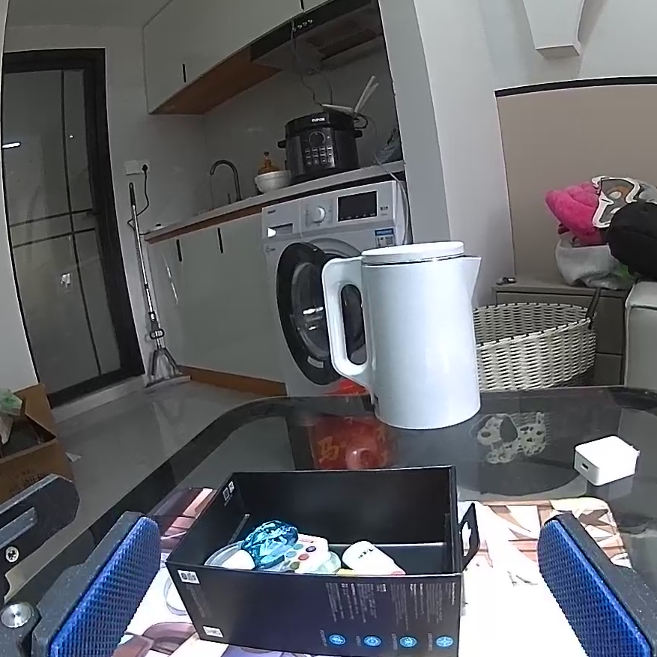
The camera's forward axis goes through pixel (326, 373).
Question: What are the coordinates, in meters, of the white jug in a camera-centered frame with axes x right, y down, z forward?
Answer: (0.083, -0.021, 0.559)

